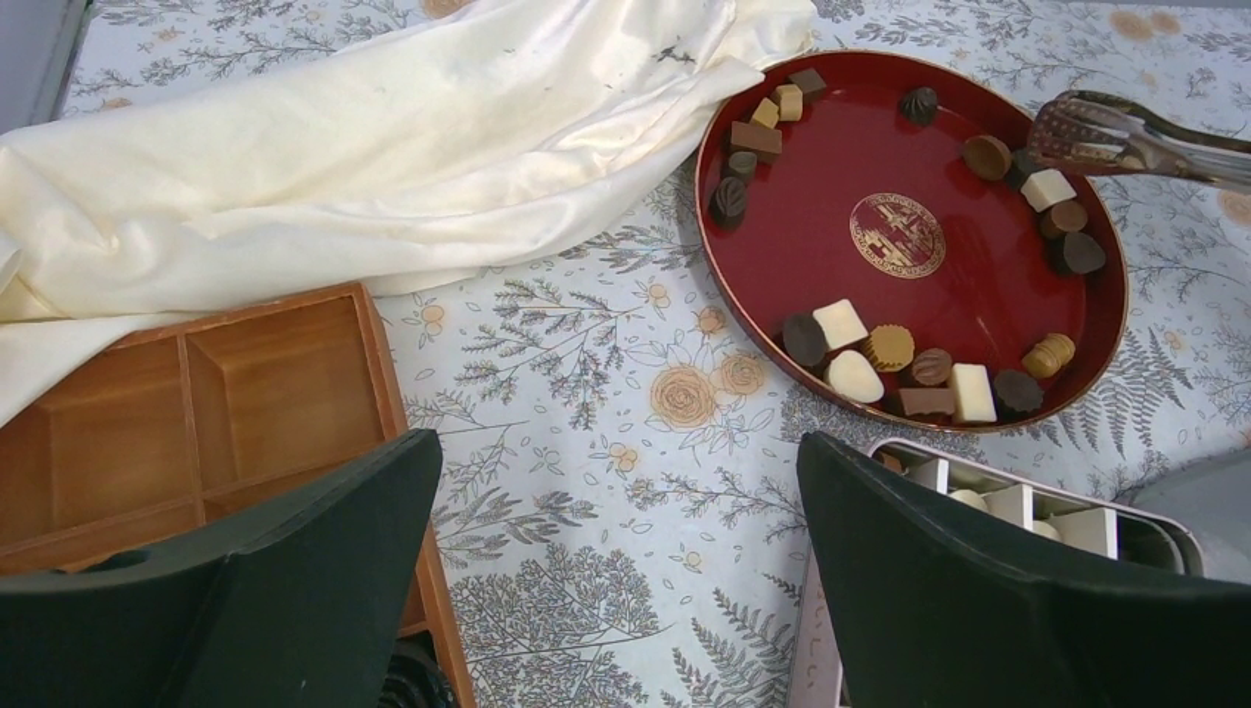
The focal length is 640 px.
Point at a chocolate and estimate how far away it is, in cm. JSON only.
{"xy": [732, 191], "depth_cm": 42.0}
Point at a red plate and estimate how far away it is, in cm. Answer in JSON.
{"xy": [983, 301], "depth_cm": 42.8}
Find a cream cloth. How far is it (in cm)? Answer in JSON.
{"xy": [415, 161], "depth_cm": 38.4}
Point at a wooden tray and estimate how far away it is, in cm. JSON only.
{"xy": [227, 404], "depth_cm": 33.9}
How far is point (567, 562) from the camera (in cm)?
33.1
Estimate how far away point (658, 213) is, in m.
0.43
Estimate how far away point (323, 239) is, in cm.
32.0
